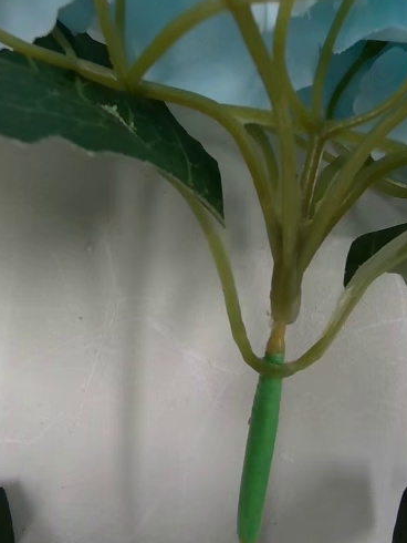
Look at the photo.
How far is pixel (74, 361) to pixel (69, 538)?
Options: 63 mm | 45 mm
45 mm
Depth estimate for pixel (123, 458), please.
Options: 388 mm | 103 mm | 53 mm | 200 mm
103 mm
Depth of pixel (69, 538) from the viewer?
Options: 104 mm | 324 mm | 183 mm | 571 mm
104 mm
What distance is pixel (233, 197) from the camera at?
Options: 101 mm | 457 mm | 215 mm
101 mm
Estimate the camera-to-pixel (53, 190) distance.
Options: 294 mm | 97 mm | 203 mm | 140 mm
97 mm
